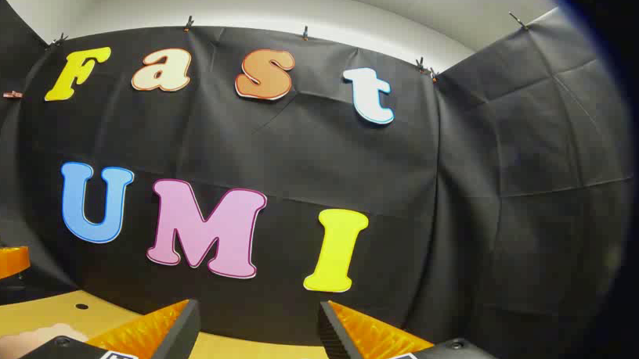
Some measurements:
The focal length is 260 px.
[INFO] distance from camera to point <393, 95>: 87 cm
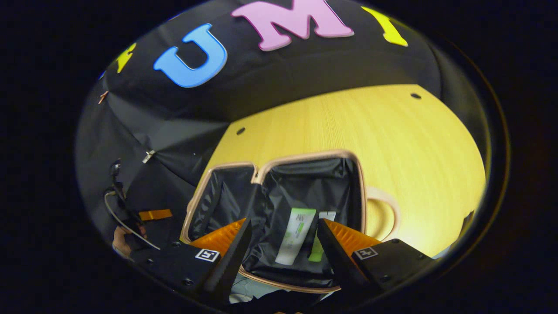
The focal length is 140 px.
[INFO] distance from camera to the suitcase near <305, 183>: 32 cm
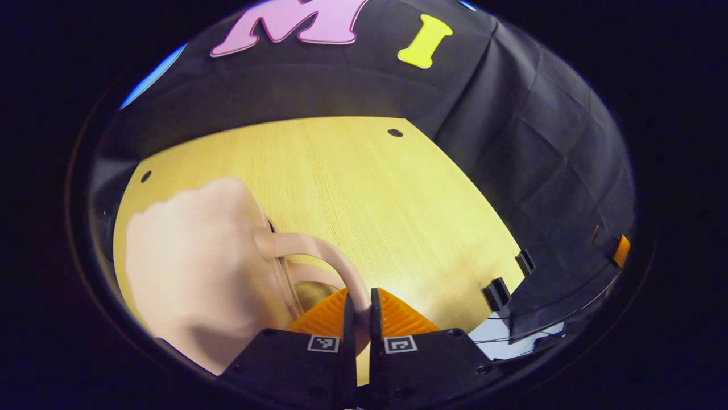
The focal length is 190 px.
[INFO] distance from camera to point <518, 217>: 73 cm
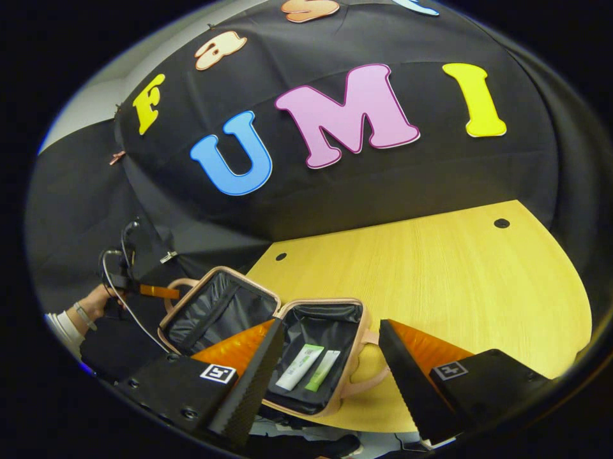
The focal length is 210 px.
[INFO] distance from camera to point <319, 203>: 73 cm
